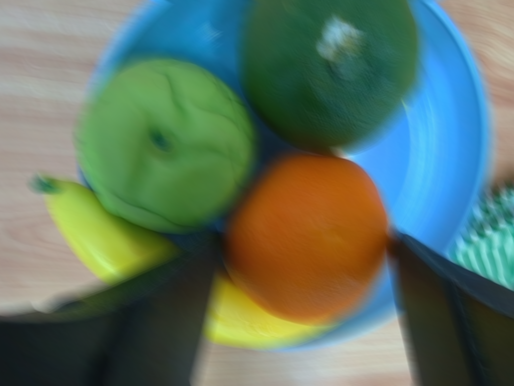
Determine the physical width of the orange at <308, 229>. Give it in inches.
Approximately 2.5 in.
